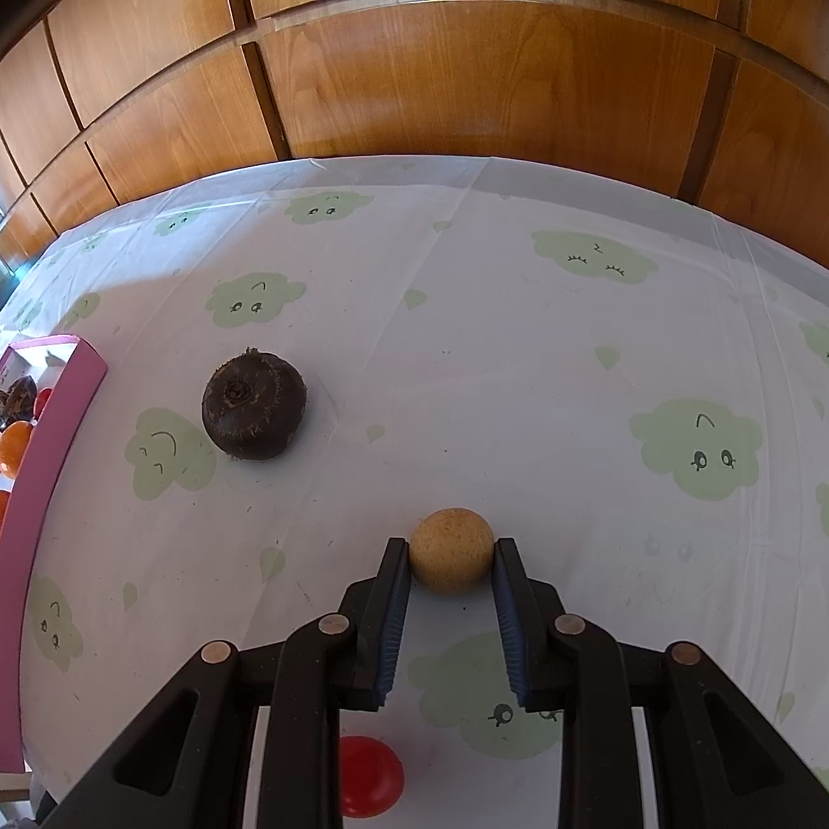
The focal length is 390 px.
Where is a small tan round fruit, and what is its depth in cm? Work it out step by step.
Position in the image: (451, 550)
Edges: (452, 507), (452, 594)
Span in the image = 594 - 507 = 87 px
Actual span ≈ 2.6 cm
Distance from the camera = focal length × actual span / span in the image = 390 × 2.6 / 87 = 11.7 cm
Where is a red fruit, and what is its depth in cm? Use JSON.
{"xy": [368, 774], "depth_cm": 7.9}
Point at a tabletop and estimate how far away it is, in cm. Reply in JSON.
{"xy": [522, 356], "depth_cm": 15.9}
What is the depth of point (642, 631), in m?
0.110
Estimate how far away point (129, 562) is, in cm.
12.5
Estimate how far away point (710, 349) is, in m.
0.158
